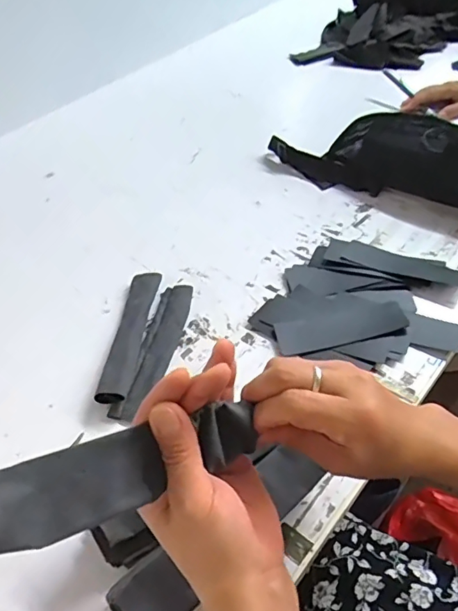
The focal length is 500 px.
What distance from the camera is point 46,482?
26.3 centimetres

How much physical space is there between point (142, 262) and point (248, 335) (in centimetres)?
19.8

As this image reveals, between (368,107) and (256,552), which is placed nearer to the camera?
(256,552)

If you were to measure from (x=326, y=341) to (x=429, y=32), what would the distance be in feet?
2.923

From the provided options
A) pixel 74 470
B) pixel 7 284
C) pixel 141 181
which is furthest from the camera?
pixel 141 181

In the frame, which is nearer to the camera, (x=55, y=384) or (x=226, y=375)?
(x=226, y=375)

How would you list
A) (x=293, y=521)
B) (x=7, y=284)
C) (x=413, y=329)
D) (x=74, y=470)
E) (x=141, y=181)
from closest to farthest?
(x=74, y=470)
(x=293, y=521)
(x=413, y=329)
(x=7, y=284)
(x=141, y=181)

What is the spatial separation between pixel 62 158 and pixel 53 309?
0.349m

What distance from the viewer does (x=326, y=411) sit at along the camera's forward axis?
279mm

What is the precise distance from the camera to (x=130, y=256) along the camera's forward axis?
2.297 feet

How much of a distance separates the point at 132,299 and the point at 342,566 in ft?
1.284

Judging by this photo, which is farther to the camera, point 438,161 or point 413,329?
point 438,161

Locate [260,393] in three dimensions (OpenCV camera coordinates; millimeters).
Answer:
(19, 53, 297)

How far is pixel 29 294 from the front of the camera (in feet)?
2.188

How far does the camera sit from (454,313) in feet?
1.888

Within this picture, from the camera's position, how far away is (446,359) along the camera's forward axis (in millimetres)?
521

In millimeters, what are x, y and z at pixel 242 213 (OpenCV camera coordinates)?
(21, -135, 738)

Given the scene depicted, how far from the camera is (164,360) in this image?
559mm

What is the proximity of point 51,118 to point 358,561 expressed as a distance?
0.909m

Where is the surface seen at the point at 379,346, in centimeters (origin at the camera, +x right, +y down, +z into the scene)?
(16.5, 4.5, 53.7)

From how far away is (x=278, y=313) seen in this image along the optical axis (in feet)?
1.926

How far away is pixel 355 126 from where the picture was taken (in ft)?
2.540

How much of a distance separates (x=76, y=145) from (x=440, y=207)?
0.613 metres
